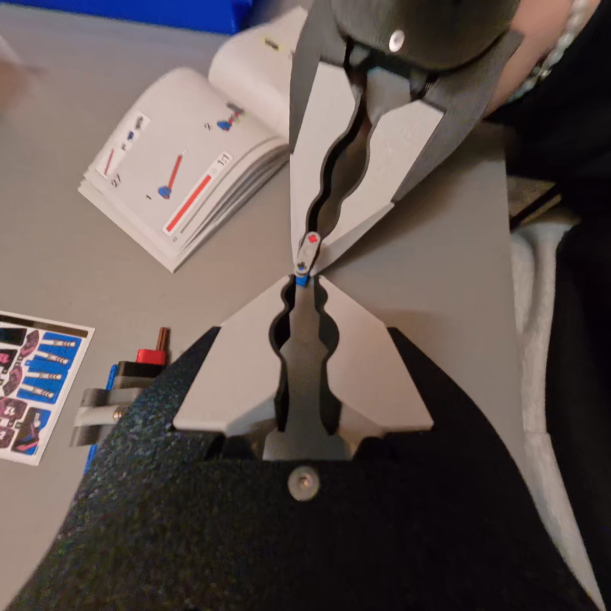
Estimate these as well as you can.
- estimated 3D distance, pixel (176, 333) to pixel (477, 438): 164 mm
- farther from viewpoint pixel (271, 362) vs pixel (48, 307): pixel (48, 307)
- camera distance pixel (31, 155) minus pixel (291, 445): 52 mm
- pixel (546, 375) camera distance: 200 mm
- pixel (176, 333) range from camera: 168 mm
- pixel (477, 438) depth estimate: 61 mm
